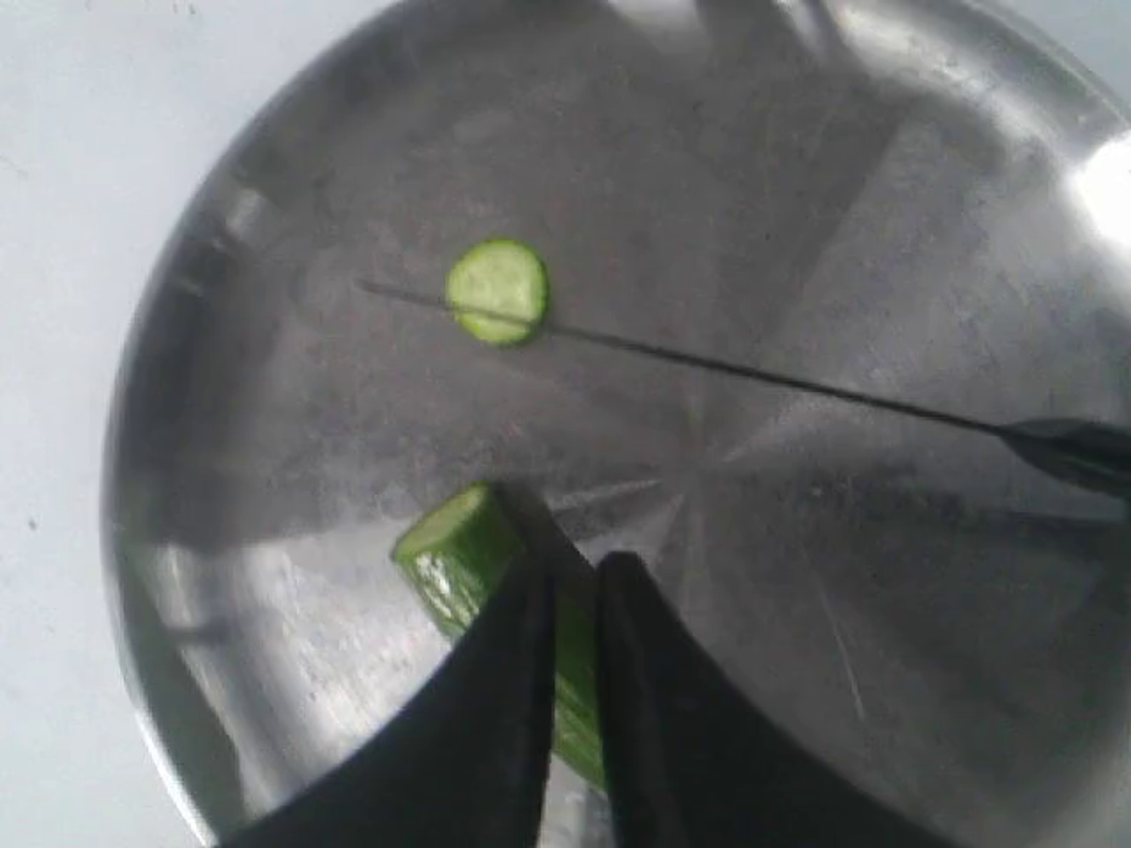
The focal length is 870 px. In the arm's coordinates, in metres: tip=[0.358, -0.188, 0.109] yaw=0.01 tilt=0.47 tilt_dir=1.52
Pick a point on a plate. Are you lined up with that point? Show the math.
Plate: pixel (884, 232)
Spot straight below the gripper: (557, 562)
Offset right in the picture ≈ 0.077 m
Offset up in the picture ≈ 0.077 m
Picture right, in the arm's axes = (cos(yaw), sin(yaw)) = (cos(0.01), sin(0.01)) = (1.000, 0.010)
Picture up, in the arm's axes = (-sin(yaw), cos(yaw)) = (-0.010, 1.000)
Move = offset right × picture right + offset up × picture up = 0.077 × (1.000, 0.010) + 0.077 × (-0.010, 1.000) = (0.076, 0.078) m
Target = tip + move = (0.358, -0.188) + (0.076, 0.078) = (0.434, -0.110) m
Length of the move = √(0.076² + 0.078²) = 0.109 m
Lined up (within 0.02 m)? 0.109 ≥ 0.02, so no
